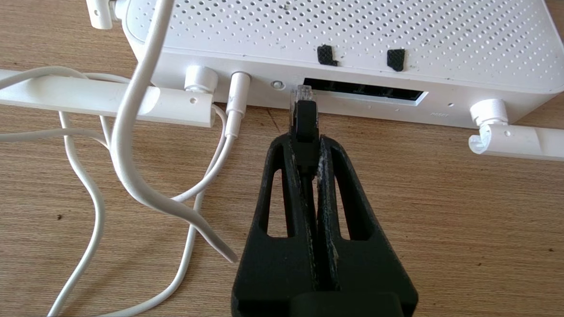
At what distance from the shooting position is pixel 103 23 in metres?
0.147

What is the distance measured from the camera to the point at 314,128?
0.392 ft

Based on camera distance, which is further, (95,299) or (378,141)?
(378,141)

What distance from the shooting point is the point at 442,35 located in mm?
142

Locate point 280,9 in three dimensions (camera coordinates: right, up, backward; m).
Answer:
(-0.001, 0.067, -0.139)

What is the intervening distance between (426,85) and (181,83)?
0.111 m

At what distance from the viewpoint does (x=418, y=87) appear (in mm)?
139

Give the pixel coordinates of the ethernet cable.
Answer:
(303, 121)

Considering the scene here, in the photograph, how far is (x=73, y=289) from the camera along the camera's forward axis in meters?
0.121

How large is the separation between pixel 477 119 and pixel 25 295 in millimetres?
205

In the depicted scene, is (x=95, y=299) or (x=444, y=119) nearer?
(x=95, y=299)

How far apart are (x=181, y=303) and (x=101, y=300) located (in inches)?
1.22

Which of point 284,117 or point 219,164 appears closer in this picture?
point 219,164

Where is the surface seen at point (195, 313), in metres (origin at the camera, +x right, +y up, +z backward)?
(-0.034, -0.061, -0.123)

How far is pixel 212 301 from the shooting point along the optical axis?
0.124 m

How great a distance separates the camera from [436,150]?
0.161 m

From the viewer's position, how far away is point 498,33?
0.146m

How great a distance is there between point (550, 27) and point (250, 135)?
0.157 meters
